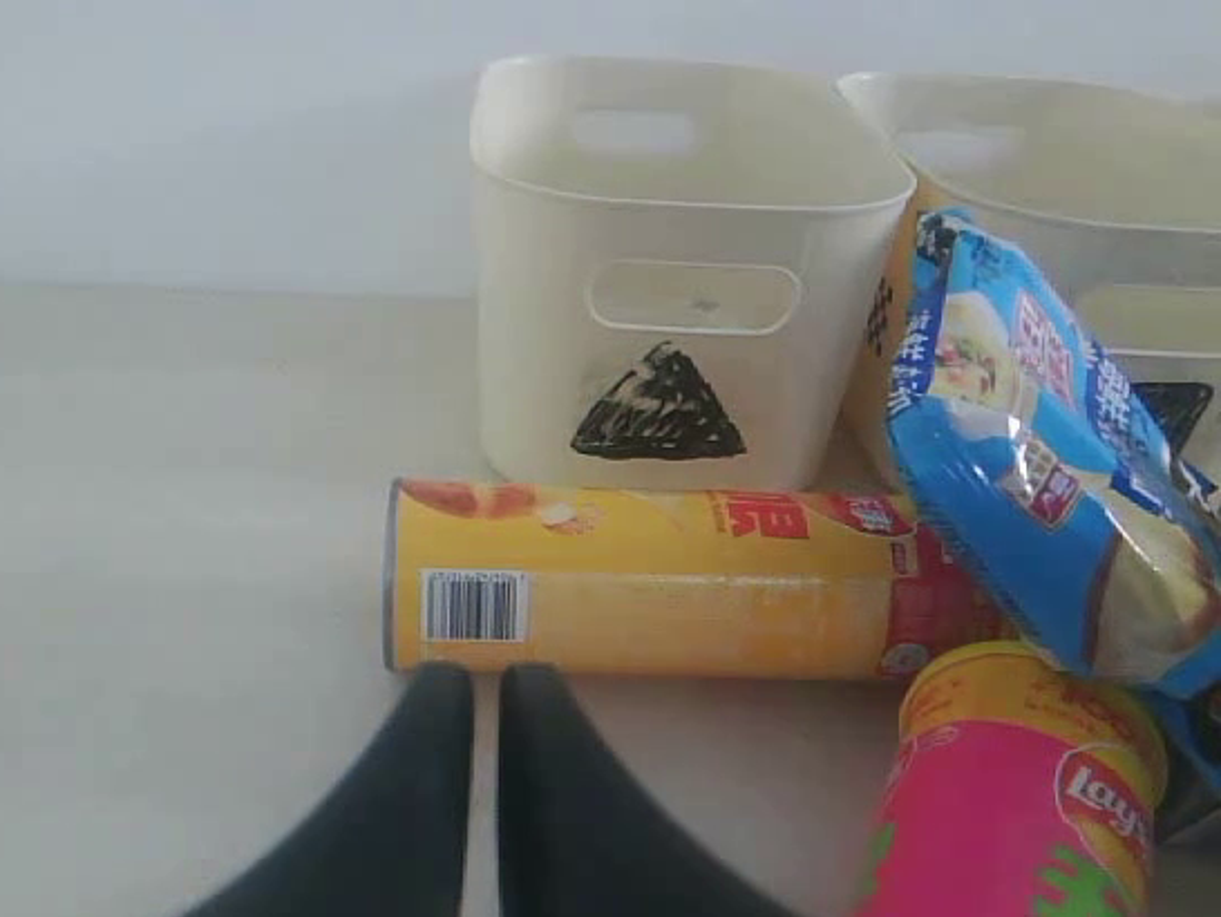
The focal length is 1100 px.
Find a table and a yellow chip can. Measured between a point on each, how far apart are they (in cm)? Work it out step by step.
Table: pixel (81, 560), depth: about 43.7 cm
Yellow chip can: pixel (663, 582), depth: about 33.8 cm
Difference in the image plane: about 21.6 cm
Depth difference = 43.7 - 33.8 = 9.9 cm
Distance = sqrt(difference in the image plane^2 + depth difference^2) = sqrt(21.6^2 + 9.9^2) = 23.8 cm
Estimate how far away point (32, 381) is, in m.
0.560
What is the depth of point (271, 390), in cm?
56.4
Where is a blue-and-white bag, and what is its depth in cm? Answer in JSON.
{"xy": [1043, 448], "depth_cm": 26.2}
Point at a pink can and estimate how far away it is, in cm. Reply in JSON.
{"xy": [1009, 851], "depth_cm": 24.9}
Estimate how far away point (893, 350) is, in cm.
49.4
